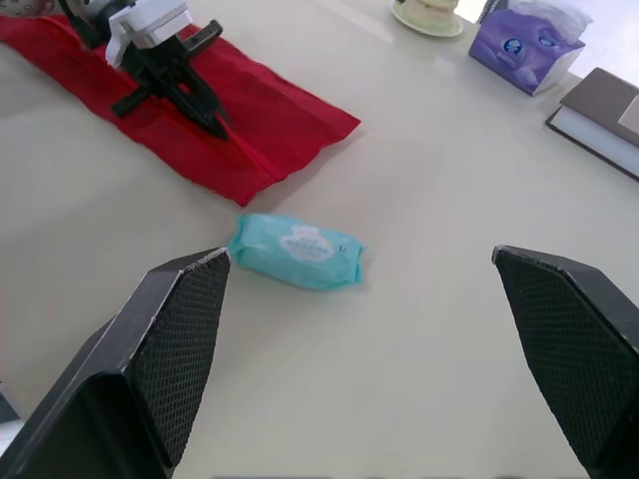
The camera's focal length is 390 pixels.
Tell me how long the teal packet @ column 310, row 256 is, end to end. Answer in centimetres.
Approximately 9.9 centimetres
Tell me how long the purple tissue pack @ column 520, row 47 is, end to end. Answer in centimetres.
Approximately 14.0 centimetres
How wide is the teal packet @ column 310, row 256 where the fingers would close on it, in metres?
Approximately 0.046 metres
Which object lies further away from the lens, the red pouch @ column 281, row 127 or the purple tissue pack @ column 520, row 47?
The purple tissue pack
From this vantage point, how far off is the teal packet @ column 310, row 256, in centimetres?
Approximately 28.3 centimetres
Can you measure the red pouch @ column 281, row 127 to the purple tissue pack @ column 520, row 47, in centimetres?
Approximately 37.0 centimetres
